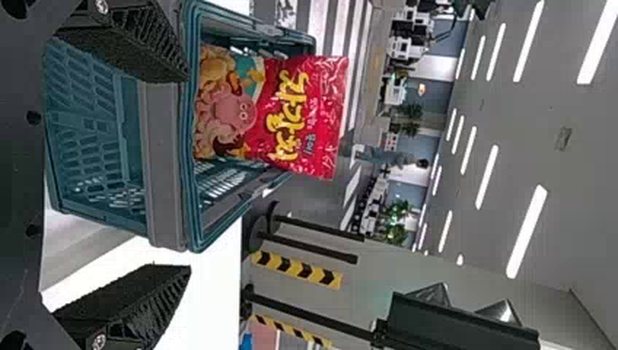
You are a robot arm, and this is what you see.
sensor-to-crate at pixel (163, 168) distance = 0.24m
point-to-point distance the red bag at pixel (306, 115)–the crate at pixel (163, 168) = 0.24m
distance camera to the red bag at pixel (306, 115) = 0.44m
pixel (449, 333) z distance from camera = 1.61m
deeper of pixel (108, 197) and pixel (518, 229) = pixel (518, 229)
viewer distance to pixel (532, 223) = 3.66m
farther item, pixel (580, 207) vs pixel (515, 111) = pixel (515, 111)
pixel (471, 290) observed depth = 2.62m
